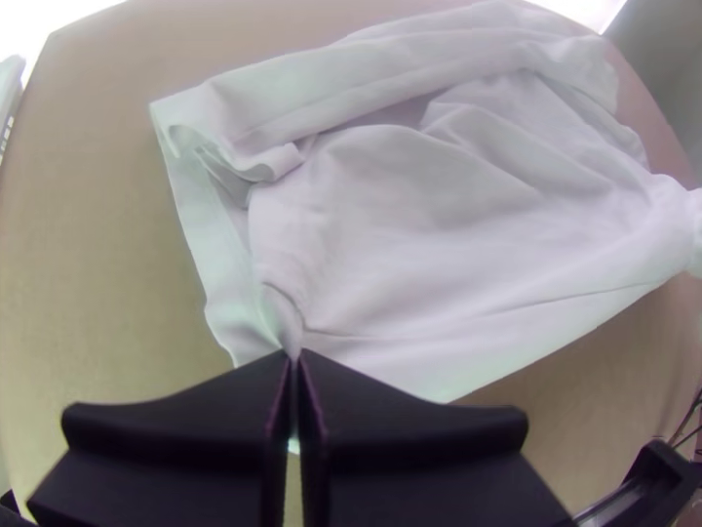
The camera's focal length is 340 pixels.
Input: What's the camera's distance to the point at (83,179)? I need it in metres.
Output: 0.200 m.
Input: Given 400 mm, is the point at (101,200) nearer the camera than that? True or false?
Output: True.
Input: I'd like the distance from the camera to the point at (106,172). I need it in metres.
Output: 0.205 m.
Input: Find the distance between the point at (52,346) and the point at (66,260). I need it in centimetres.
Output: 6.6 cm.
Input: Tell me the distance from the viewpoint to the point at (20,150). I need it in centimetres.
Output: 19.4 cm.
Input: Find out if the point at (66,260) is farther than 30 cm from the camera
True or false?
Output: False.
